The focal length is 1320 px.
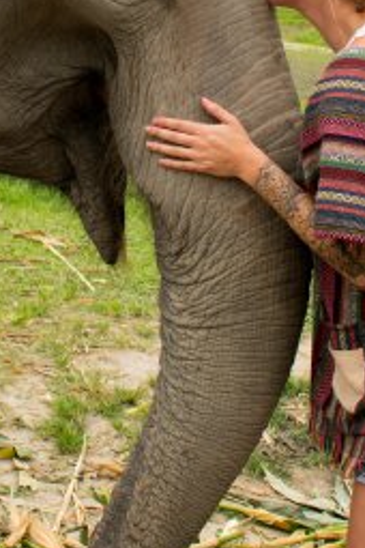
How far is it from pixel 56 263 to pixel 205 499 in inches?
177

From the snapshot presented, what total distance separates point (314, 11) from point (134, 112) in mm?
351

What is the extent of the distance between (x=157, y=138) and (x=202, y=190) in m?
0.11

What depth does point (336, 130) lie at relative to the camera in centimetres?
196

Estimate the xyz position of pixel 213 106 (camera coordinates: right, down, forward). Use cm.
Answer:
(5, -25, 200)

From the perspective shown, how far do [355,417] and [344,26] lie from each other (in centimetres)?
64

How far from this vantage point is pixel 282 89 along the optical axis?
6.74 feet

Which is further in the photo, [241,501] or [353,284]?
[241,501]

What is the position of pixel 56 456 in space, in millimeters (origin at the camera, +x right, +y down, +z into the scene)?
(-401, 580, 4218)

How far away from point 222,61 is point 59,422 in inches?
99.8

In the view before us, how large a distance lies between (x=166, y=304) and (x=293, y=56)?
14250mm

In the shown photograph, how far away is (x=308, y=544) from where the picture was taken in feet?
11.9

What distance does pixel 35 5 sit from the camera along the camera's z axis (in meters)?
2.14

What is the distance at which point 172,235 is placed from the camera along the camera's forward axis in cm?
206

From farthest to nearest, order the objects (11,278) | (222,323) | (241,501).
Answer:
1. (11,278)
2. (241,501)
3. (222,323)

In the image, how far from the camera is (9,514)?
12.1ft

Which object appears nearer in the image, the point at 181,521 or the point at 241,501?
the point at 181,521

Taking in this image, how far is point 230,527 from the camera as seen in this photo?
369 cm

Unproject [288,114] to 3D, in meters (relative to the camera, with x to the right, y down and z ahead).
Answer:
(0.17, -0.25, 2.05)

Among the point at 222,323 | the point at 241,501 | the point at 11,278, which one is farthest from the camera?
the point at 11,278

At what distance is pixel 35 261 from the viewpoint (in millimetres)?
6523

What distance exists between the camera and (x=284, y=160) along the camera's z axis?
6.64ft

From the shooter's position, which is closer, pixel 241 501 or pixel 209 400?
pixel 209 400
